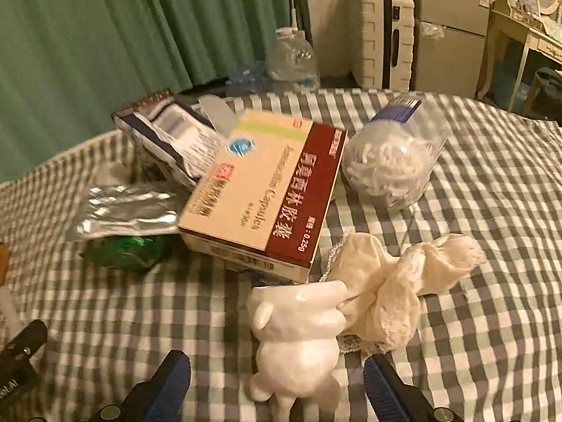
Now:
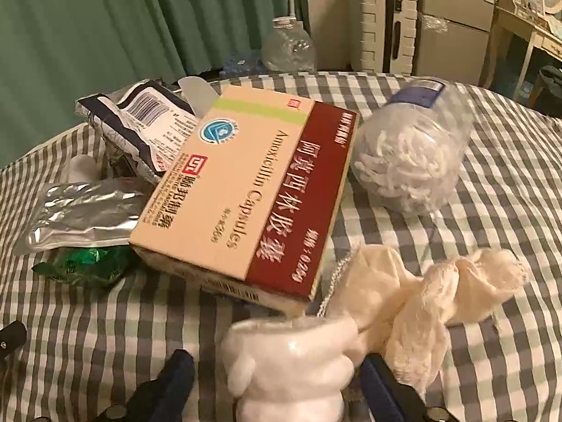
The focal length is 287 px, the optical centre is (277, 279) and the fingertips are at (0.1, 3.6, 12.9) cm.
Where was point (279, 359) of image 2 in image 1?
[289, 303]
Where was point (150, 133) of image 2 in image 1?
[179, 145]
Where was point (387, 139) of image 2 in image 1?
[372, 149]
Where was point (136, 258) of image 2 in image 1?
[175, 244]
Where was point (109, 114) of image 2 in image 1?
[146, 128]
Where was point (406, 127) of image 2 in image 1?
[386, 139]
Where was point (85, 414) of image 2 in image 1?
[122, 380]
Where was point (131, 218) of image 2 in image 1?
[169, 213]
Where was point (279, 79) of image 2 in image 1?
[285, 99]
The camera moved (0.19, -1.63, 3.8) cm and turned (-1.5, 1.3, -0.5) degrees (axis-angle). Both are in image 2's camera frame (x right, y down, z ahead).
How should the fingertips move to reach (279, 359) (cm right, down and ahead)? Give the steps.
In image 1: (289, 303)
Lens distortion: small
Without the rotation = (289, 303) rotated by (1.5, -1.3, 0.5) degrees = (282, 296)
Disparity in y = 296 - 359 = -63 px
Pixels from centre = 296 - 279 = 17 px
Depth = (focal length * move down - pixels from centre * move ahead) / disparity = (287 * (-1.63) - 17 * 3.8) / (-63) = (-467.81 - 64.6) / (-63) = -532.41 / (-63) = 8.5 cm
Right of the camera = (x - centre x) * depth / focal length = (279 - 277) * 8.5 / 287 = 0.1 cm
Down from the camera = (y - centre y) * depth / focal length = (359 - 279) * 8.5 / 287 = 2.4 cm
Offset = (right, down, depth) - fingertips = (0.1, 2.4, 8.5) - (0.1, 3.6, 12.9) = (0.0, -1.2, -4.4) cm
If I closed now, would that point be between the fingertips? no
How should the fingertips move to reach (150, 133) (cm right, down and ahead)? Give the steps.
In image 1: (179, 145)
Lens distortion: too large to triangulate
Estimated depth ≈ 14.2 cm
Right of the camera ≈ -7.5 cm
Down from the camera ≈ -8.6 cm
Offset = (right, down, depth) - fingertips = (-7.5, -8.6, 14.2) - (0.1, 3.6, 12.9) = (-7.6, -12.2, 1.3) cm
If I closed now, would that point be between the fingertips? no
